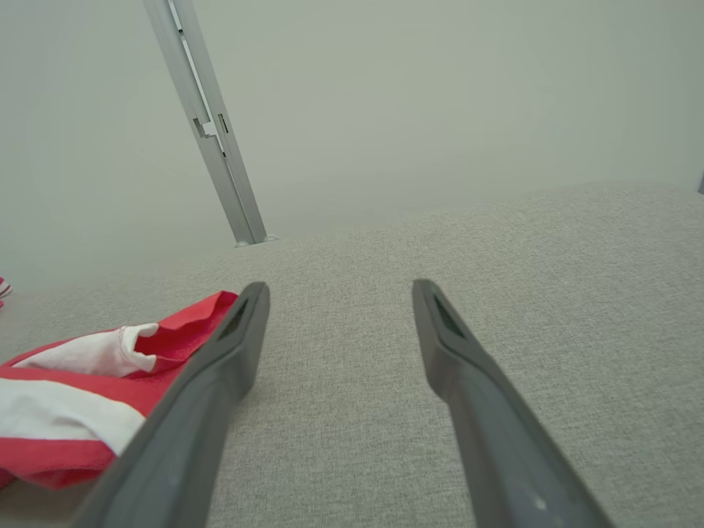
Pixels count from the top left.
> What is the depth value of the point at [469, 437]?
The scene depth at the point at [469, 437] is 0.071 metres.
> What is the depth value of the point at [691, 259]?
The scene depth at the point at [691, 259] is 0.296 metres.
> What is the depth value of the point at [302, 334]?
The scene depth at the point at [302, 334] is 0.286 metres.
> What is the depth value of the point at [17, 26]?
The scene depth at the point at [17, 26] is 0.565 metres.
> What is the depth value of the point at [130, 115]?
The scene depth at the point at [130, 115] is 0.654 metres.
> What is the depth value of the point at [174, 75]?
The scene depth at the point at [174, 75] is 0.624 metres.
> Tell me the distance between the camera and the point at [134, 68].
The distance between the lens and the point at [134, 68] is 0.615 metres.
